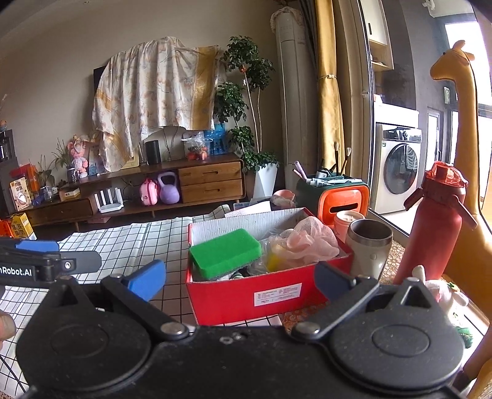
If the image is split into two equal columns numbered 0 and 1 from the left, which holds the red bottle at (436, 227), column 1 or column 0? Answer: column 1
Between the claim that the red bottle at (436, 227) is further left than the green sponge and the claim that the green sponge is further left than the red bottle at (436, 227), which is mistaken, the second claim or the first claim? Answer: the first claim
